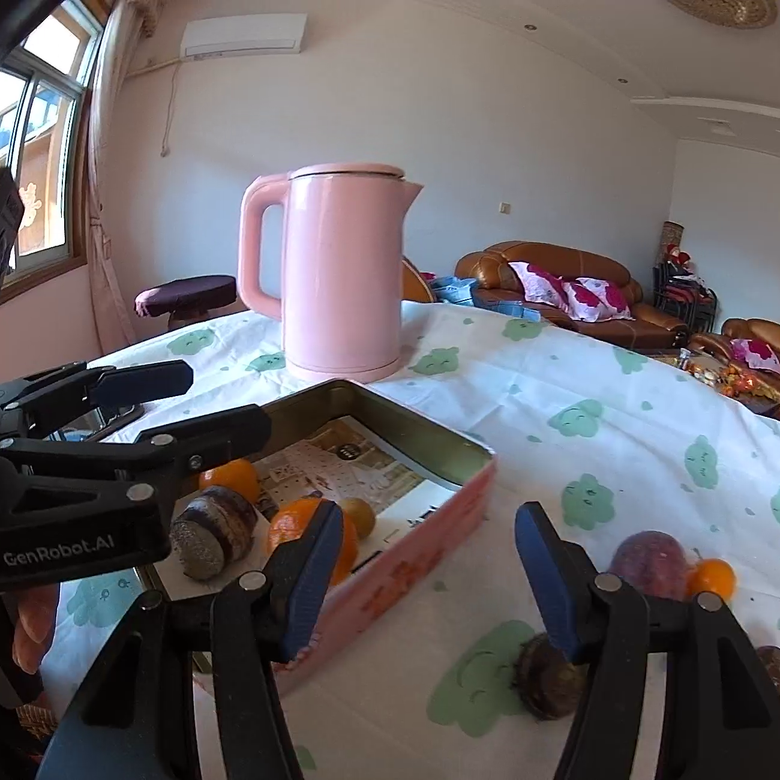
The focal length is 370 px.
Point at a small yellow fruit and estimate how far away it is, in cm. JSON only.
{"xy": [357, 510], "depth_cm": 19.7}
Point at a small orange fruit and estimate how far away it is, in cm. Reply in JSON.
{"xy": [291, 521], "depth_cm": 16.3}
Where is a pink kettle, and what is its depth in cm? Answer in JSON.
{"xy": [338, 307], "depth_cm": 35.0}
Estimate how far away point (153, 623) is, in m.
0.051
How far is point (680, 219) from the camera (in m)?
3.206
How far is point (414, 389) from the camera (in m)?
0.377
